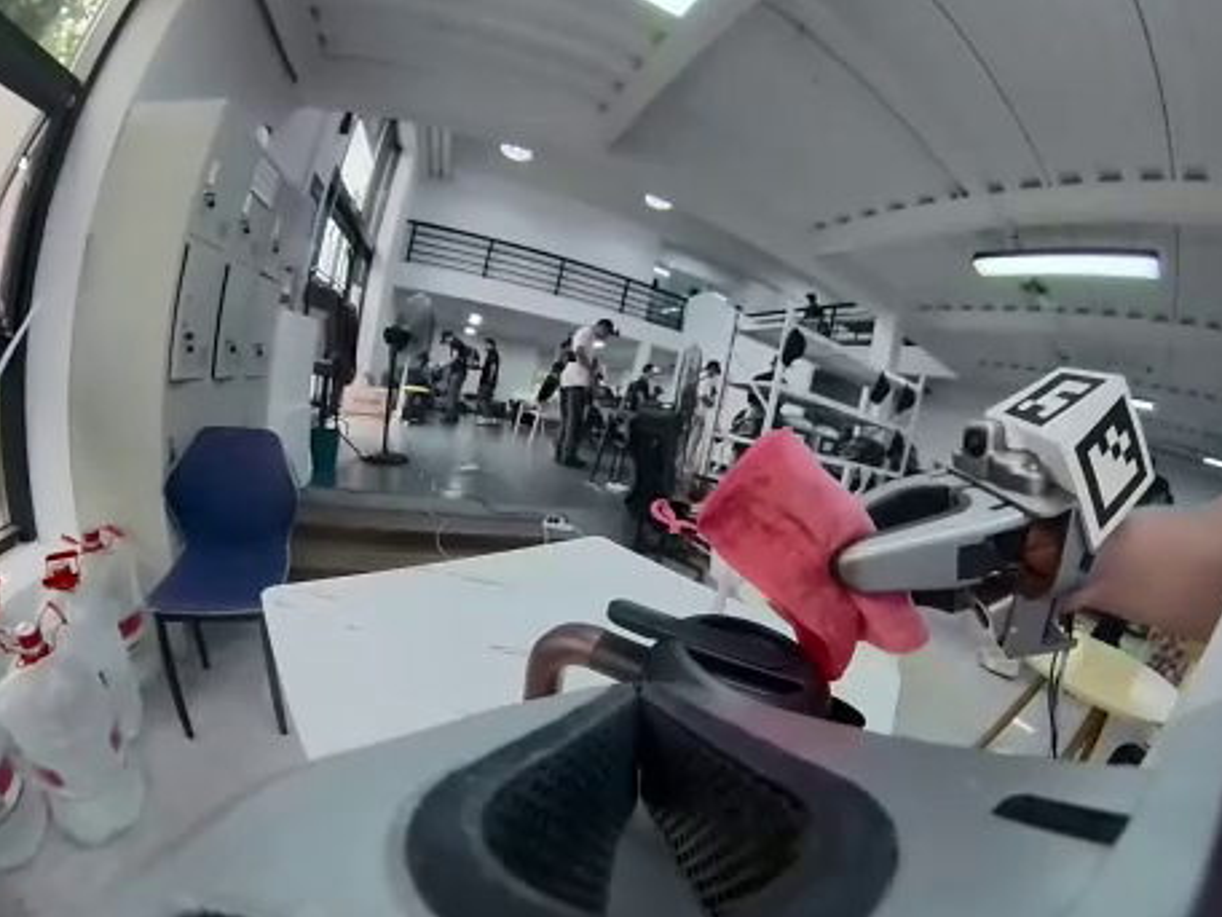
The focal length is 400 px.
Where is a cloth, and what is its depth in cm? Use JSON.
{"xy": [807, 548], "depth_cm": 20.3}
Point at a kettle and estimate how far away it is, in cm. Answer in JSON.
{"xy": [692, 650], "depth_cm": 18.4}
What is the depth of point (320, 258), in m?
3.236
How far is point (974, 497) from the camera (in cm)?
19.1
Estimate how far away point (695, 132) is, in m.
2.079
